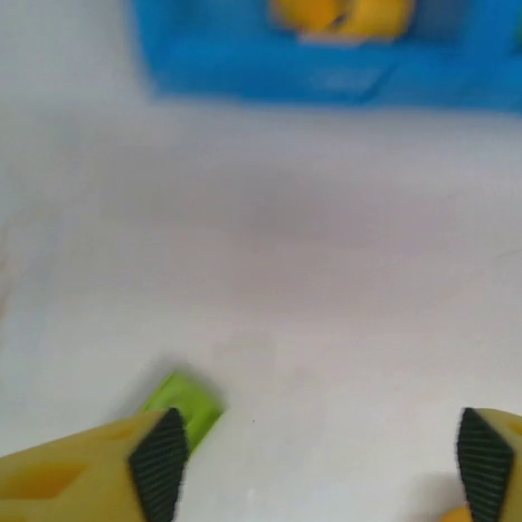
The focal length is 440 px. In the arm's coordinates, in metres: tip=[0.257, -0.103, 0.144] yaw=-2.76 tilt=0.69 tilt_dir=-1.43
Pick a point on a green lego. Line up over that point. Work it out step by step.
Green lego: at (180, 391)
Going straight down, the gripper lands at: (271, 395)
Error right in the image ≈ -0.043 m
Error up in the image ≈ 0.003 m
Image right, in the arm's axes = (cos(yaw), sin(yaw)) = (cos(-2.76), sin(-2.76)) = (-0.928, -0.372)
Image up, in the arm's axes = (-sin(yaw), cos(yaw)) = (0.372, -0.928)
Move = error right × image right + error up × image up = -0.043 × (-0.928, -0.372) + 0.003 × (0.372, -0.928) = (0.041, 0.013) m
New position = tip + move = (0.257, -0.103) + (0.041, 0.013) = (0.298, -0.090) m
Length of the move = √(0.041² + 0.013²) = 0.043 m
Already lined up (within 0.02 m)? 0.043 ≥ 0.02, so no
